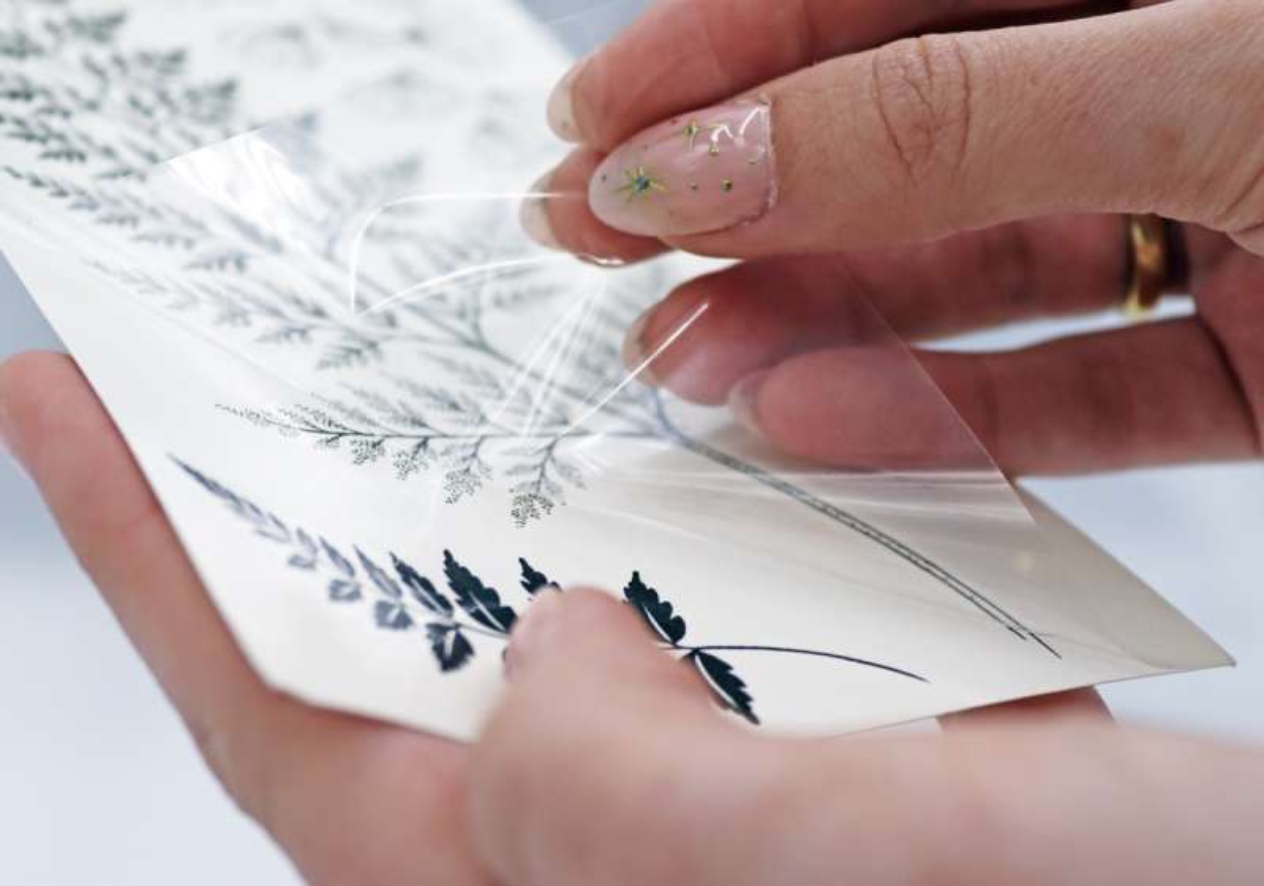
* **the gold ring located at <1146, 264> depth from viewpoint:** 22.5 cm
